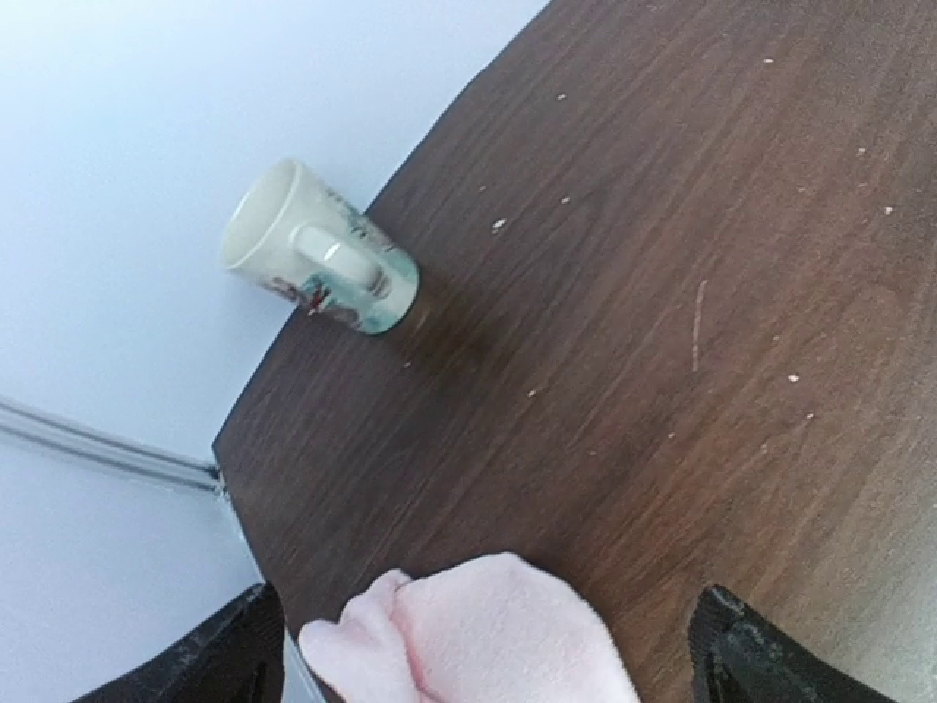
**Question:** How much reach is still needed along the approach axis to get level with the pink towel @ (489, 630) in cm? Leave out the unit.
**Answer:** 9.7

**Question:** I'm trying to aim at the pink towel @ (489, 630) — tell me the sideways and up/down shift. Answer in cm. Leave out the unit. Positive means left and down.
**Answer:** (-0.3, +14.1)

